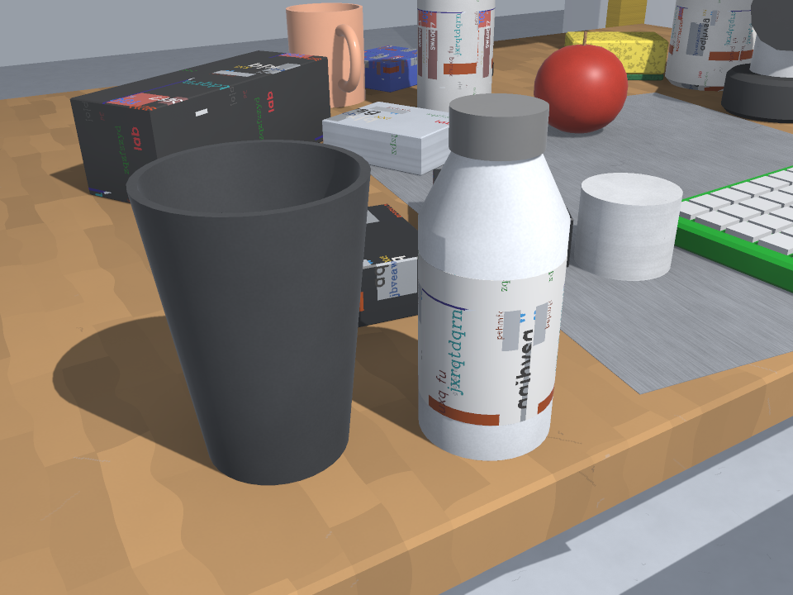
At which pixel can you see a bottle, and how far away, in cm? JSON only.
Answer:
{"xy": [491, 282], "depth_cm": 22.9}

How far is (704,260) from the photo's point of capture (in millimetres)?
402

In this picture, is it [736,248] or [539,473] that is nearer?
[539,473]

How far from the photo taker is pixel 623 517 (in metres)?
1.080

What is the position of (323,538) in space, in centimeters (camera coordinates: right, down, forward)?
(-2.2, 7.3, 23.0)

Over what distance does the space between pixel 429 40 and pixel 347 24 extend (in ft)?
0.317

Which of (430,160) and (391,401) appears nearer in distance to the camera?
(391,401)

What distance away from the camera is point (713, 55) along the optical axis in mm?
733

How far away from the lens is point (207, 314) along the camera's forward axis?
8.46 inches

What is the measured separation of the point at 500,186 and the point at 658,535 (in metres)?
0.961

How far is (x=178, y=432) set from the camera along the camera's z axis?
0.277 metres

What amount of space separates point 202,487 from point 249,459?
2.0 cm

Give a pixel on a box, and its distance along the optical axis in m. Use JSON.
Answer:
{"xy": [199, 112], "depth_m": 0.483}

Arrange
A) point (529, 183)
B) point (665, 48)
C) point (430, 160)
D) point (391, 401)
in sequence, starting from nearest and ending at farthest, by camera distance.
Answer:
1. point (529, 183)
2. point (391, 401)
3. point (430, 160)
4. point (665, 48)

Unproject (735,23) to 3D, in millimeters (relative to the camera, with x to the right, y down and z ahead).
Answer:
(321, -259, 717)

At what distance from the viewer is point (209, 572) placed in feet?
0.719

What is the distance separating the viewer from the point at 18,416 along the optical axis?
11.31 inches

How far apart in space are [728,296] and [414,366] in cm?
16.4

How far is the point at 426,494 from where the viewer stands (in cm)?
24.7
